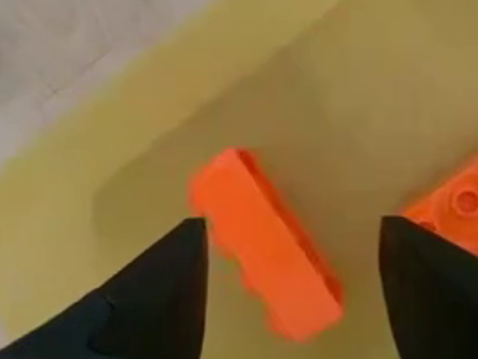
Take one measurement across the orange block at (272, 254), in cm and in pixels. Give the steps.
Actual size ≈ 6.4 cm
Edges: (209, 162), (323, 329)
Apparent size = sqrt((323 - 209)^2 + (329 - 162)^2) = 202 px
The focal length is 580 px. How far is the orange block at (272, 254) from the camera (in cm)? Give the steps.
Depth = focal length * actual size / apparent size = 580 * 6.4 / 202 = 18.4 cm
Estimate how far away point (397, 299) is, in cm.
9.6
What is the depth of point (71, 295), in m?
0.226
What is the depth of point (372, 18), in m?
0.210
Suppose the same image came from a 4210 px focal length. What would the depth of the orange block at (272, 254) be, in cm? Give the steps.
Depth = focal length * actual size / apparent size = 4210 * 6.4 / 202 = 133.4 cm
